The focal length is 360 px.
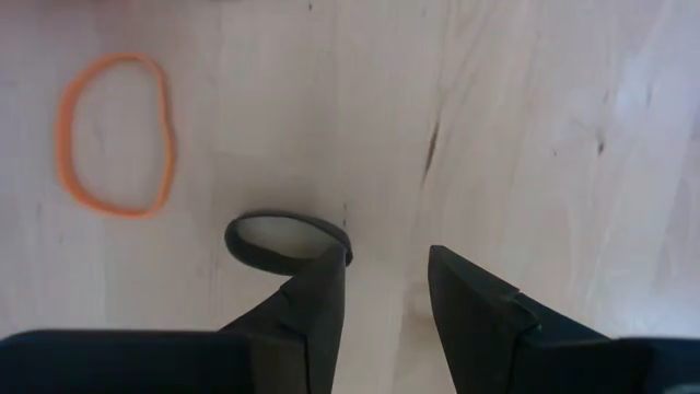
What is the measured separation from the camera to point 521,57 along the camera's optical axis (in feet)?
0.54

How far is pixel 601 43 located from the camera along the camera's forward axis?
0.17 m

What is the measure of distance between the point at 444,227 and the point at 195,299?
0.12 m

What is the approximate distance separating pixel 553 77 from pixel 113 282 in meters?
0.23

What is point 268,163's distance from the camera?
158mm

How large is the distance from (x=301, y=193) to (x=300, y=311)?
0.10 m

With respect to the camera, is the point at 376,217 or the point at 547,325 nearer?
the point at 547,325

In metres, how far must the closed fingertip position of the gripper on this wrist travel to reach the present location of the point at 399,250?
0.07

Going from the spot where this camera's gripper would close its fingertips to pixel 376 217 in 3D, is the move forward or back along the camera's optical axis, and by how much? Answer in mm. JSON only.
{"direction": "forward", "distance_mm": 59}

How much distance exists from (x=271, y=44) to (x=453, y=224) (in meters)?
0.12

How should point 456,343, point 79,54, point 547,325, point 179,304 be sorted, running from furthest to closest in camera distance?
point 179,304 → point 79,54 → point 456,343 → point 547,325

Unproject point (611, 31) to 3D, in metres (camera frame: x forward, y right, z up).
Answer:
(0.166, 0.123, 0.080)

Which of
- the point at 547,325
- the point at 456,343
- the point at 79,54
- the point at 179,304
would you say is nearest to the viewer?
the point at 547,325

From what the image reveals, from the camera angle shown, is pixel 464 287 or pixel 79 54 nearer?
pixel 464 287

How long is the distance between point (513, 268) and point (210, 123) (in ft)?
0.53

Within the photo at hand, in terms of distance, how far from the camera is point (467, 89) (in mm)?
163

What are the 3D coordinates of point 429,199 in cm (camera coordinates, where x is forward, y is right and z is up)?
(17.0, 3.6, 0.0)

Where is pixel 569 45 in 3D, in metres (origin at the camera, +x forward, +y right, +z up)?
(0.165, 0.102, 0.073)

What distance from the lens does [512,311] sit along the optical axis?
0.07 m

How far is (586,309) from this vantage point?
0.631 feet

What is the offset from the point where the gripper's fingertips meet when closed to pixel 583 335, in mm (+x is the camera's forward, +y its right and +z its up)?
(-52, 28, -3)

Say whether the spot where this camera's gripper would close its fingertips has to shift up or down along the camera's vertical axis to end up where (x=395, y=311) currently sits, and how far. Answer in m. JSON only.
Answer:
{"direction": "down", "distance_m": 0.037}

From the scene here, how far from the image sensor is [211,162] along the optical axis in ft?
0.51

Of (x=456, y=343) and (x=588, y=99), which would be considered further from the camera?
(x=588, y=99)

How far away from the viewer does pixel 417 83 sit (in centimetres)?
16.0

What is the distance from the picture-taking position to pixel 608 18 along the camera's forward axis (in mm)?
165
